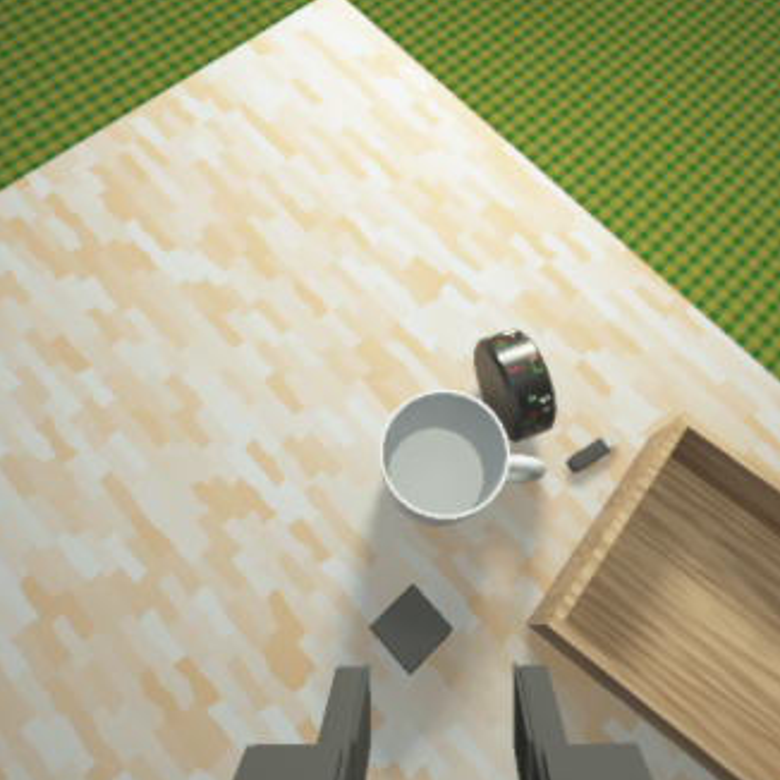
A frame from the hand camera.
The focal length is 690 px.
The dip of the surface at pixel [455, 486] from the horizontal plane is 0°.
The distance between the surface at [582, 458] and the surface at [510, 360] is 4.5 inches.
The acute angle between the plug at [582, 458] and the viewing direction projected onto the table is 57°.
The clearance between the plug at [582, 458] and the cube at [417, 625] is 6.1 inches.
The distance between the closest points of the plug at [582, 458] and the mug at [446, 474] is 1.7 inches.
